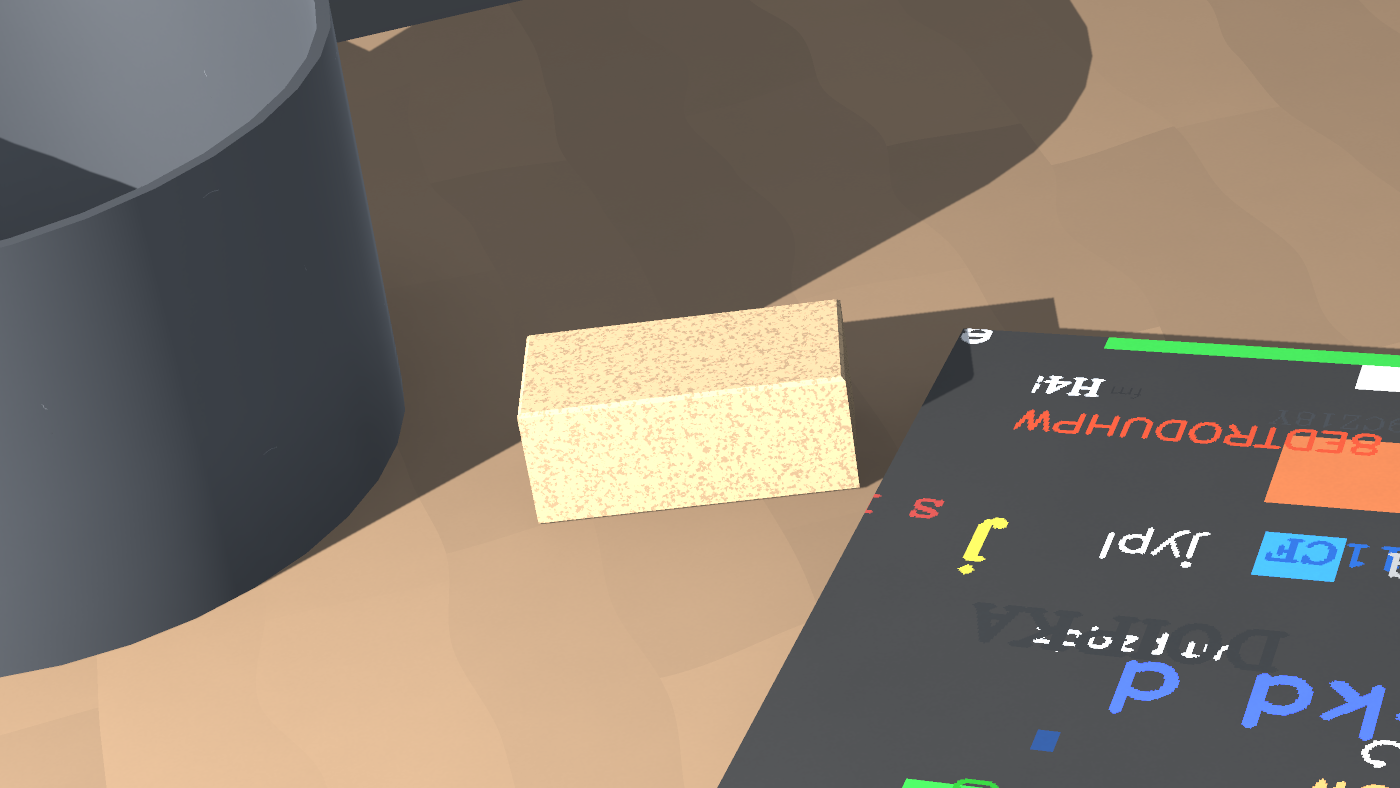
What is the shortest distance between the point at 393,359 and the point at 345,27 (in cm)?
185.7

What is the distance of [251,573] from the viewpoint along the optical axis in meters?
0.61

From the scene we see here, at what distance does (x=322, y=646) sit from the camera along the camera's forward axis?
1.952 feet

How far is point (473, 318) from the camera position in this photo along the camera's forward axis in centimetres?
70.2

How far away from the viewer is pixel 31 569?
0.59 metres

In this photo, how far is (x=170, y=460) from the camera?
1.941ft

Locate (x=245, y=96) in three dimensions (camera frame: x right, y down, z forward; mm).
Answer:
(-107, -70, 695)

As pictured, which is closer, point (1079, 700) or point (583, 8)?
point (1079, 700)

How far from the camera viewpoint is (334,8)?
2.52 metres

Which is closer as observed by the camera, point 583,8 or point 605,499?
point 605,499

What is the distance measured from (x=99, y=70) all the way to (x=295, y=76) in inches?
4.90

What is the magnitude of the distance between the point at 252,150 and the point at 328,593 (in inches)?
3.70

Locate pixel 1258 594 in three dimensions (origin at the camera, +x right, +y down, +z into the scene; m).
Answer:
(0.103, 0.037, 0.546)

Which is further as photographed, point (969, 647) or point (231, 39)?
point (231, 39)

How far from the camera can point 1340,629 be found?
21.01 inches

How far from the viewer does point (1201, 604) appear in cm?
54.6

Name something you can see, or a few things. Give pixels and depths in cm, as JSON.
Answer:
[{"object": "box", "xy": [688, 412], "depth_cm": 60.6}]

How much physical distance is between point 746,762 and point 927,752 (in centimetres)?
3.2
